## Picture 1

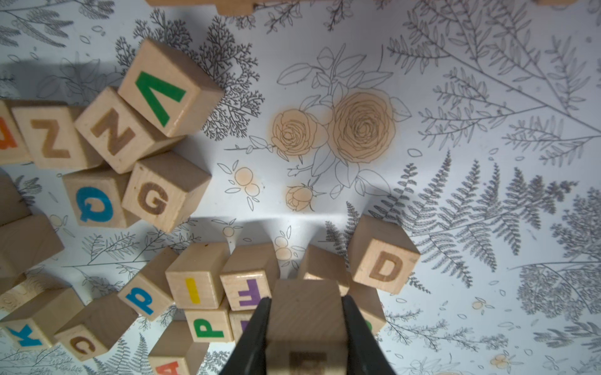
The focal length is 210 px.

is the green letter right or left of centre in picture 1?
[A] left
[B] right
[A]
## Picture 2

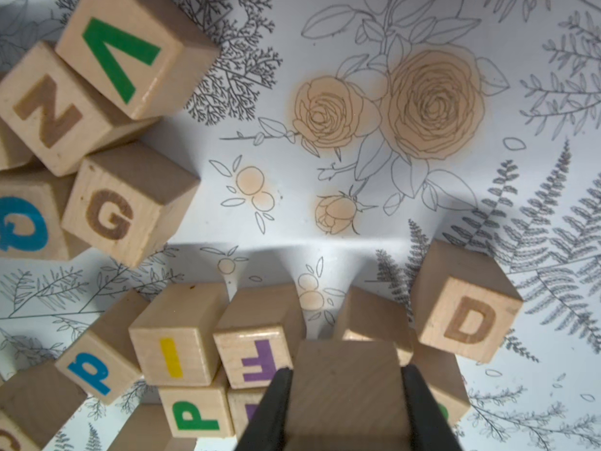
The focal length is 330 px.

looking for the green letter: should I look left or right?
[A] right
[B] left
[B]
